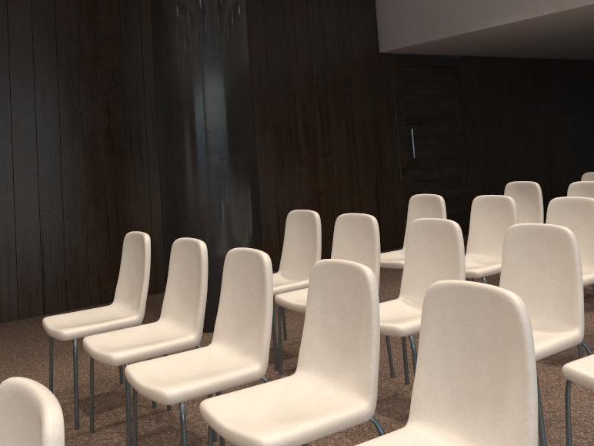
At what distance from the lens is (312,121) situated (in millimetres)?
7805

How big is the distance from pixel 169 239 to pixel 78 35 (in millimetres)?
2314

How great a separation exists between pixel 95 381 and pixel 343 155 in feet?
15.0

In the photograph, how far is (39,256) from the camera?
19.9ft

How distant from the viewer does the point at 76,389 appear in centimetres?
354

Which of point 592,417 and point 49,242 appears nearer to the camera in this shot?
point 592,417

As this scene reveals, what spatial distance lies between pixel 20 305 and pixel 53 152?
4.43 ft

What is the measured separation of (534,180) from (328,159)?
3.92 meters

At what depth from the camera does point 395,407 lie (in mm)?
3604

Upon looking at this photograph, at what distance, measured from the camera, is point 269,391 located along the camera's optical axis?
8.31ft

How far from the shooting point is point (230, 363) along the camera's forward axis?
2.91 m

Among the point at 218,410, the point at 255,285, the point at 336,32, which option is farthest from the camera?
the point at 336,32

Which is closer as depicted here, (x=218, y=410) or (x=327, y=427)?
(x=327, y=427)

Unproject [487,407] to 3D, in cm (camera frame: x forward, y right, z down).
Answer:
(199, 52, 49)

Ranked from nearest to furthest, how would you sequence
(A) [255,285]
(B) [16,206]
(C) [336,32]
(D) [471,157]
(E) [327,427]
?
(E) [327,427], (A) [255,285], (B) [16,206], (C) [336,32], (D) [471,157]

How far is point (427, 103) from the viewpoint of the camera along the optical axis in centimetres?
895

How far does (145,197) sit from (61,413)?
5.54 metres

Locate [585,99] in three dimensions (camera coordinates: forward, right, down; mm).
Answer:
(11075, 4733, -2012)

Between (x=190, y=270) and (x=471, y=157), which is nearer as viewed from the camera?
(x=190, y=270)

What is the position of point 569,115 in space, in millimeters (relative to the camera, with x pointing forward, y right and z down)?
(10808, 4346, -1703)

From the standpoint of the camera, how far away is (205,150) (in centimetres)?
508

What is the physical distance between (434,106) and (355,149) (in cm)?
154

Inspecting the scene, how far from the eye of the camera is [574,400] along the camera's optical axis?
3567mm
